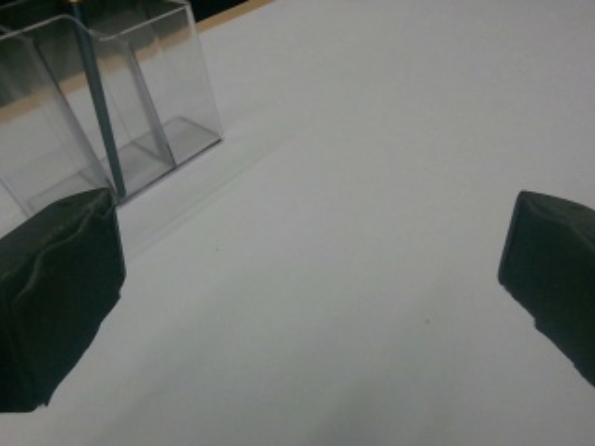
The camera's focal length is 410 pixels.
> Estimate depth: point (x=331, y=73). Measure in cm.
32.8
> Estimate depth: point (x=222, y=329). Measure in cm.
16.6
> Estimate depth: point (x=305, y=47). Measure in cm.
37.4
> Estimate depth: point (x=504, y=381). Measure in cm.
13.9
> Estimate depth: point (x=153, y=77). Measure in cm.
21.4
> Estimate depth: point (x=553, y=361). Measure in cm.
14.2
